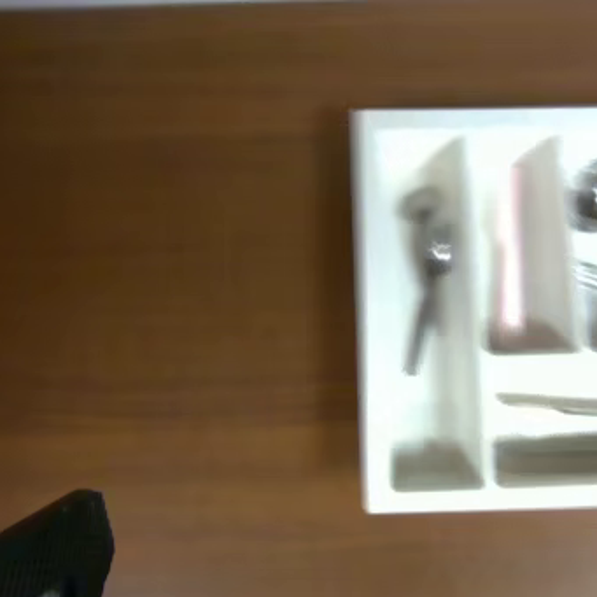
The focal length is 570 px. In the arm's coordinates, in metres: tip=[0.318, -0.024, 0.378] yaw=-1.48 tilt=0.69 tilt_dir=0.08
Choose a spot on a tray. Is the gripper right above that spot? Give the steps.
Tray: pixel (545, 340)
Going straight down, the gripper lands at: (362, 468)
Error right in the picture ~ 0.157 m
Error up in the picture ~ 0.108 m
Picture right, in the arm's axes = (cos(yaw), sin(yaw)) = (cos(-1.48), sin(-1.48)) = (0.091, -0.996)
Picture up, in the arm's axes = (-sin(yaw), cos(yaw)) = (0.996, 0.091)
Move = error right * picture right + error up * picture up = 0.157 * (0.091, -0.996) + 0.108 * (0.996, 0.091) = (0.122, -0.147) m
Goal = tip + move = (0.318, -0.024) + (0.122, -0.147) = (0.440, -0.171) m
Distance to move = sqrt(0.122**2 + (-0.147)**2) = 0.191 m
Lined up (within 0.02 m)? 0.191 >= 0.02, so no
